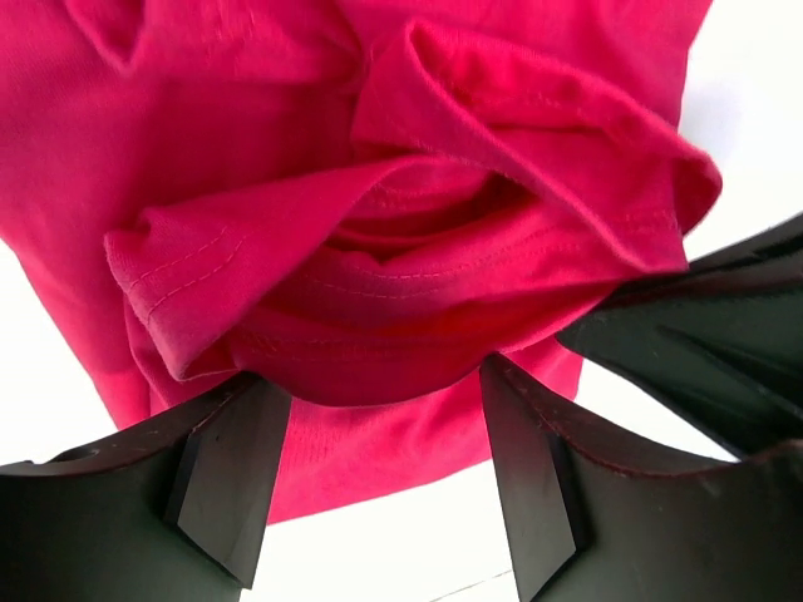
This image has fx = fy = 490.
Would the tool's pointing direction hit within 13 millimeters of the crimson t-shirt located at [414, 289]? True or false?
False
